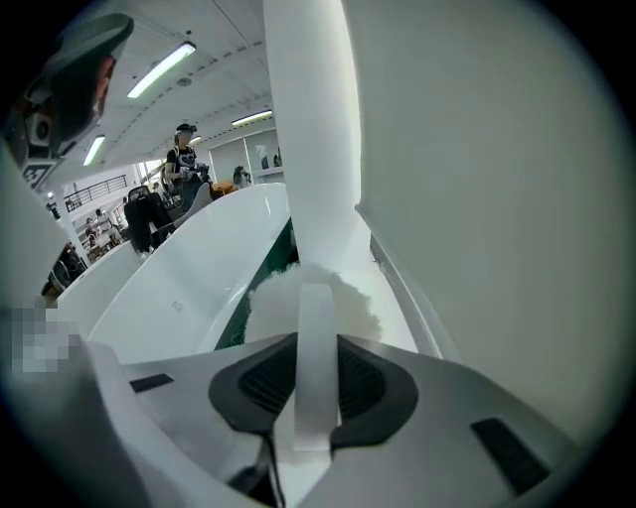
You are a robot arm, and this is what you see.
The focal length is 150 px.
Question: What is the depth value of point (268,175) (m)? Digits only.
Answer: 1.126

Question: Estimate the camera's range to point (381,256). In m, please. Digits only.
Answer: 0.424

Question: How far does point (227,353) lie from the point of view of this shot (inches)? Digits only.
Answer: 2.6

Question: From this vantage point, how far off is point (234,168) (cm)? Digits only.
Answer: 418.9

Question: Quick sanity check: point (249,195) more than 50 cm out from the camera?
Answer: yes

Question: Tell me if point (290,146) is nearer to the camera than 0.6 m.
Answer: yes

